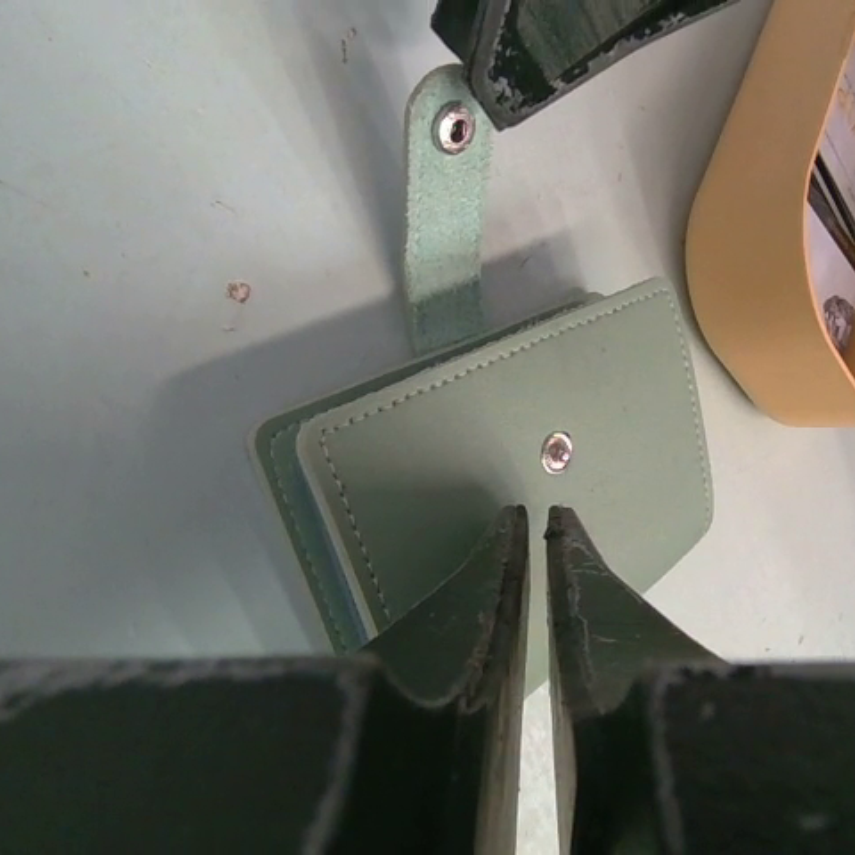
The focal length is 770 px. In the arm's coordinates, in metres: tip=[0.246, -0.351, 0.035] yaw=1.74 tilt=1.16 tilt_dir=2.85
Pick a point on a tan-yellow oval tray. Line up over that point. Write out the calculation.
Tan-yellow oval tray: at (749, 234)
Spot straight below the gripper: (444, 518)
Error right in the picture ~ 0.082 m
Error up in the picture ~ 0.077 m
Picture right, in the arm's axes = (cos(yaw), sin(yaw)) = (cos(1.74), sin(1.74)) = (-0.168, 0.986)
Picture up, in the arm's axes = (-sin(yaw), cos(yaw)) = (-0.986, -0.168)
Move = error right * picture right + error up * picture up = 0.082 * (-0.168, 0.986) + 0.077 * (-0.986, -0.168) = (-0.090, 0.068) m
Goal = tip + move = (0.246, -0.351) + (-0.090, 0.068) = (0.156, -0.283) m
Distance to move = sqrt((-0.090)**2 + 0.068**2) = 0.113 m
Already lined up (within 0.02 m)? 0.113 >= 0.02, so no
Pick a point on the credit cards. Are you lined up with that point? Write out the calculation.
Credit cards: at (850, 159)
Spot straight below the gripper: (444, 518)
Error right in the picture ~ 0.178 m
Error up in the picture ~ 0.133 m
Picture right, in the arm's axes = (cos(yaw), sin(yaw)) = (cos(1.74), sin(1.74)) = (-0.168, 0.986)
Picture up, in the arm's axes = (-sin(yaw), cos(yaw)) = (-0.986, -0.168)
Move = error right * picture right + error up * picture up = 0.178 * (-0.168, 0.986) + 0.133 * (-0.986, -0.168) = (-0.161, 0.153) m
Goal = tip + move = (0.246, -0.351) + (-0.161, 0.153) = (0.085, -0.198) m
Distance to move = sqrt((-0.161)**2 + 0.153**2) = 0.222 m
Lined up (within 0.02 m)? 0.222 >= 0.02, so no
